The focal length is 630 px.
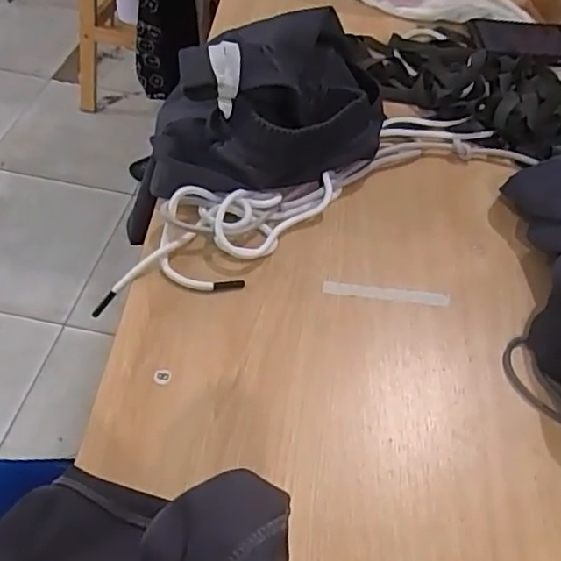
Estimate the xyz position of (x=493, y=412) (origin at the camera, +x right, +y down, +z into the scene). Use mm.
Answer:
(145, 89, 424)

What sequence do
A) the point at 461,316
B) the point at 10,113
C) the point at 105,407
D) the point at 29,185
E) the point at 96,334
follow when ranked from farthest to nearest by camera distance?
the point at 10,113 > the point at 29,185 > the point at 96,334 > the point at 461,316 > the point at 105,407

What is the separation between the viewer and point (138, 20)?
1187 millimetres

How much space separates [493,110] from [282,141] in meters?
0.24

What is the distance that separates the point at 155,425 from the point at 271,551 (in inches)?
7.37

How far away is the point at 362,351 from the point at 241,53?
10.19 inches

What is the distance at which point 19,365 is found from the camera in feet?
4.21

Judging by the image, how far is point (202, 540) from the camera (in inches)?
9.49

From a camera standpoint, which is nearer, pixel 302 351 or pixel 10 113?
pixel 302 351

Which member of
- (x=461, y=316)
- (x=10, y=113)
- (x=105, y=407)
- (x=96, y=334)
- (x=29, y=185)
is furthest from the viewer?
(x=10, y=113)

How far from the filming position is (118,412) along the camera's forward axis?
0.41 metres

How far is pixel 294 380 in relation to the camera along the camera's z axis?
431 mm

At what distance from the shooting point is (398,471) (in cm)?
39.8

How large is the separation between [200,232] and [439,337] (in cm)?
20.1

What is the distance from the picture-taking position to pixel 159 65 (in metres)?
1.23

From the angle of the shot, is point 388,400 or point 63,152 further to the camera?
point 63,152

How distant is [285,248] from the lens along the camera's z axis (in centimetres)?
50.5

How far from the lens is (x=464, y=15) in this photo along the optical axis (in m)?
0.73

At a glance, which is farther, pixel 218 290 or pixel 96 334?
pixel 96 334

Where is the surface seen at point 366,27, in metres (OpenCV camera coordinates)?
(0.104, -0.302, 0.727)

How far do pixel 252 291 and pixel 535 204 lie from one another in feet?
0.80

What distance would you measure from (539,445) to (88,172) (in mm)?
1459

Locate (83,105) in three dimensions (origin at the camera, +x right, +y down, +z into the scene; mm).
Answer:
(-566, -507, 1807)
